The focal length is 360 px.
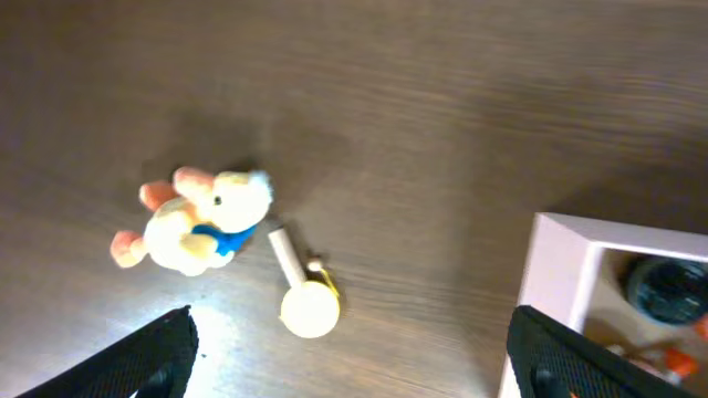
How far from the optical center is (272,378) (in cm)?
35.8

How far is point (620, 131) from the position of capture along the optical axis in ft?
0.870

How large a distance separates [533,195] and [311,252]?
19.6 cm

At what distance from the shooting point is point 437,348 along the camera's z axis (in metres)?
0.316

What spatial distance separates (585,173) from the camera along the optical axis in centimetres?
27.4

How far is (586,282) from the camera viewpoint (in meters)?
0.186

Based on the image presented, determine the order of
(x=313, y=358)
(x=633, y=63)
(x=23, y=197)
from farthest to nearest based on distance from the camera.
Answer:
(x=23, y=197) → (x=313, y=358) → (x=633, y=63)

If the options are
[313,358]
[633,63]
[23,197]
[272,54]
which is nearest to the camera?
[633,63]

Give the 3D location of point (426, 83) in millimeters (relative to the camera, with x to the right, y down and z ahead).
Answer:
(58, -95, 293)

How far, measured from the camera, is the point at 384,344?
32.7cm

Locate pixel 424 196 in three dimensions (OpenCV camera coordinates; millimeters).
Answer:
(58, -3, 304)

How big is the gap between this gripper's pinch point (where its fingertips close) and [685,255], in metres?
0.187

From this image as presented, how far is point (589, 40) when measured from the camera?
26.3 cm

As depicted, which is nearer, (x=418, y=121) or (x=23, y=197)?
(x=418, y=121)

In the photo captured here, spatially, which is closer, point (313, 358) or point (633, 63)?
point (633, 63)

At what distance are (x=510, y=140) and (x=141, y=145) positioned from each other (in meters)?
0.350

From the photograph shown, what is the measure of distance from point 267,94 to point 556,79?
0.240m

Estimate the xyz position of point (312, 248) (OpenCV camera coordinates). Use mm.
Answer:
(-40, 45, 332)

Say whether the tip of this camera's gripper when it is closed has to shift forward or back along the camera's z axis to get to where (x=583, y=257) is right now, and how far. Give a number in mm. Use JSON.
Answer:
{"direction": "forward", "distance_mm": 91}

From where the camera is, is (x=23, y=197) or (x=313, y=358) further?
(x=23, y=197)

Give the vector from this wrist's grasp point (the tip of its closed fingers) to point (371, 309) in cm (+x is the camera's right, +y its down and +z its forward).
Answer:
(1.5, 6.5, 23.1)

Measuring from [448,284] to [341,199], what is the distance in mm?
119

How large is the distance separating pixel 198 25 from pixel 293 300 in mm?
270

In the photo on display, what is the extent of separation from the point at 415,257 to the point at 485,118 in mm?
128

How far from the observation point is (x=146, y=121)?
0.358 metres

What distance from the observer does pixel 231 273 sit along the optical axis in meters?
0.355

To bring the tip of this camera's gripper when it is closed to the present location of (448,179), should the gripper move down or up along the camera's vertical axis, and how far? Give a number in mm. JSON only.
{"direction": "up", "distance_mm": 51}
